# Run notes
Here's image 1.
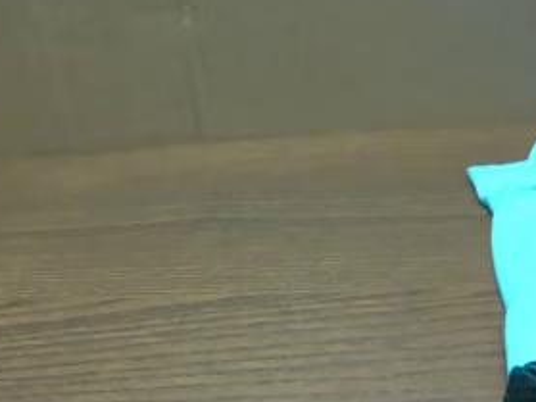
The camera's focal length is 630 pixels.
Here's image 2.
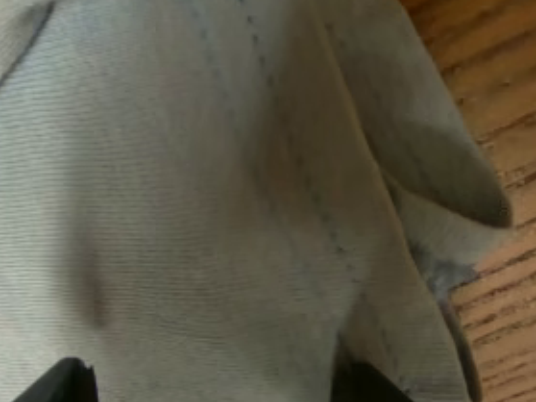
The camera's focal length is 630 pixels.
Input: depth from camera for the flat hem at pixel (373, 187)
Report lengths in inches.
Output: 3.7 inches
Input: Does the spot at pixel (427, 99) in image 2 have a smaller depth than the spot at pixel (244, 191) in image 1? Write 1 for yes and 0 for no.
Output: 1
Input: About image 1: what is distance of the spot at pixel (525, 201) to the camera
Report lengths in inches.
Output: 18.2 inches
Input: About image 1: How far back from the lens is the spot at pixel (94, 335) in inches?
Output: 15.4 inches
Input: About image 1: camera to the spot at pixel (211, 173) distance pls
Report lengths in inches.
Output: 22.6 inches
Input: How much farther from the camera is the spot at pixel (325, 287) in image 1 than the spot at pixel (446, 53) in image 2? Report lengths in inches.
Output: 12.9 inches
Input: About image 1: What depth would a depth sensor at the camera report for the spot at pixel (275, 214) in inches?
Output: 19.7 inches
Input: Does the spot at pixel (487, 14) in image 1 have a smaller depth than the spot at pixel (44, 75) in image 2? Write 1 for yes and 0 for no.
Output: 0
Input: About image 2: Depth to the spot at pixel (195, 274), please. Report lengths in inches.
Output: 4.1 inches
